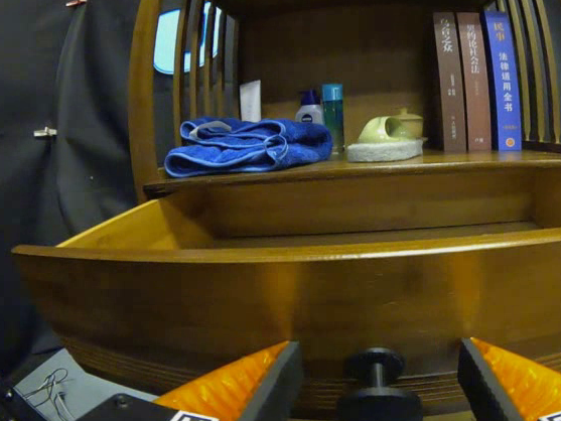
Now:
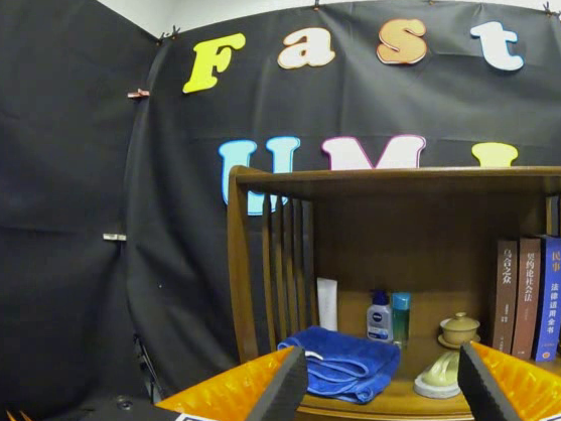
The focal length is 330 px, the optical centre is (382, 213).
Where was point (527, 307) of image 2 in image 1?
[476, 80]
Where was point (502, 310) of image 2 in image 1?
[447, 82]
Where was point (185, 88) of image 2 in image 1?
out of view
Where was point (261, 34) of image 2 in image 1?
out of view
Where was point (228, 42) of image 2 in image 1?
out of view
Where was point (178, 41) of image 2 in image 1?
out of view
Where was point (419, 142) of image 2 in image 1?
out of view
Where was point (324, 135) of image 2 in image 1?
out of view
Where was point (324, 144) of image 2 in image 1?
hidden
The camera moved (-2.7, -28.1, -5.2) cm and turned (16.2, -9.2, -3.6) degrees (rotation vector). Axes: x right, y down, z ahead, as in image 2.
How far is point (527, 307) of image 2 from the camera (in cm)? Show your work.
Same point in image 1: (476, 80)
Lens distortion: too large to triangulate
Depth by eye ≈ 52.8 cm
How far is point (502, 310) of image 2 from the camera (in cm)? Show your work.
Same point in image 1: (447, 82)
Lens distortion: too large to triangulate
Depth by eye ≈ 53.6 cm
